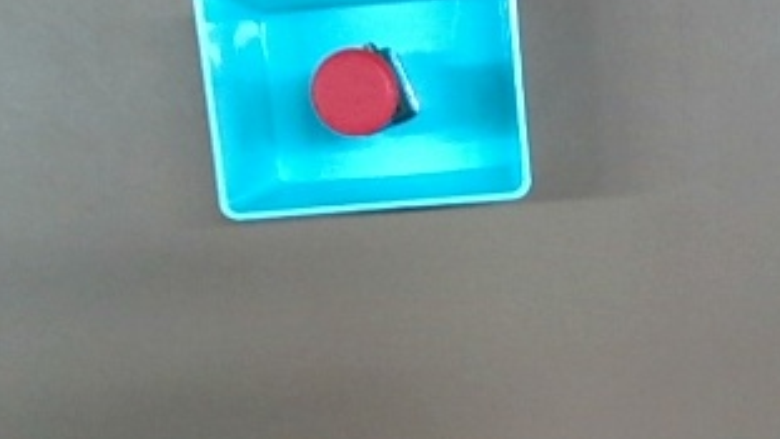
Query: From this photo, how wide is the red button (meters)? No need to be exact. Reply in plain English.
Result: My estimate is 0.04m.
